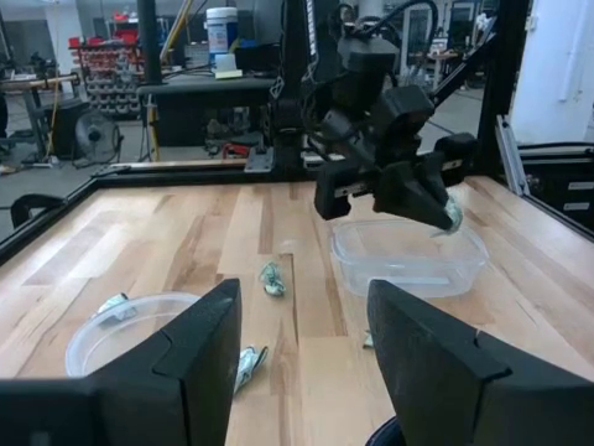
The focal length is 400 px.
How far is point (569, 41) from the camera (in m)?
2.898
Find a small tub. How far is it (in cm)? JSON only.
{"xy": [387, 249], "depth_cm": 46.4}
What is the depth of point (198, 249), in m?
0.485
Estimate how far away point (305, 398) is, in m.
0.291
